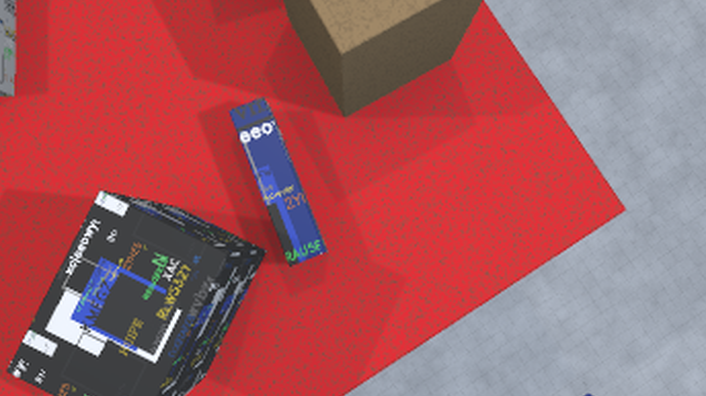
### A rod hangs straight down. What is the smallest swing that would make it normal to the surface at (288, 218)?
0°.

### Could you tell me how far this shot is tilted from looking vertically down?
3°.

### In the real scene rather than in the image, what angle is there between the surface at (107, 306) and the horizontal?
0°.

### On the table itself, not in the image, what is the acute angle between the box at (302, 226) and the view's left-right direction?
68°.

